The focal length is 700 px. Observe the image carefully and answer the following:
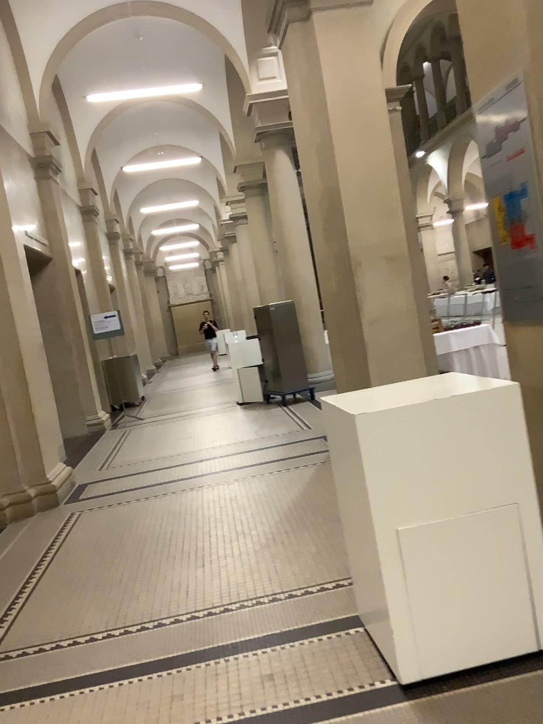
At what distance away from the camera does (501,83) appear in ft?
8.59

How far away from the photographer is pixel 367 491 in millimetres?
2431

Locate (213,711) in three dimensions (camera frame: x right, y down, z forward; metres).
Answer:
(-0.21, 1.26, 2.52)

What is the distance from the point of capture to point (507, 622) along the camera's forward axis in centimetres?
248

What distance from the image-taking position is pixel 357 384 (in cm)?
318

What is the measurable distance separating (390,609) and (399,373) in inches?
43.5

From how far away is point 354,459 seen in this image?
251cm

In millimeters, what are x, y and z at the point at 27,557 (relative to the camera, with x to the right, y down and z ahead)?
(-1675, 1338, 4773)

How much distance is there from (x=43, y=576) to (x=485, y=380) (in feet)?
10.2

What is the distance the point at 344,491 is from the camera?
271cm

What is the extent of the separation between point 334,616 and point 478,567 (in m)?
0.87

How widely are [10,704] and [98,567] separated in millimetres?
1473

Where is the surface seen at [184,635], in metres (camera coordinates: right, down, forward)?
(-0.40, 1.24, 3.16)

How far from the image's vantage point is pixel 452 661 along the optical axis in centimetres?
246

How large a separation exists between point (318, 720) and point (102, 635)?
1363 millimetres

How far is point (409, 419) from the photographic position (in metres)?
2.40

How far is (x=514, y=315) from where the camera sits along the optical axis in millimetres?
2744
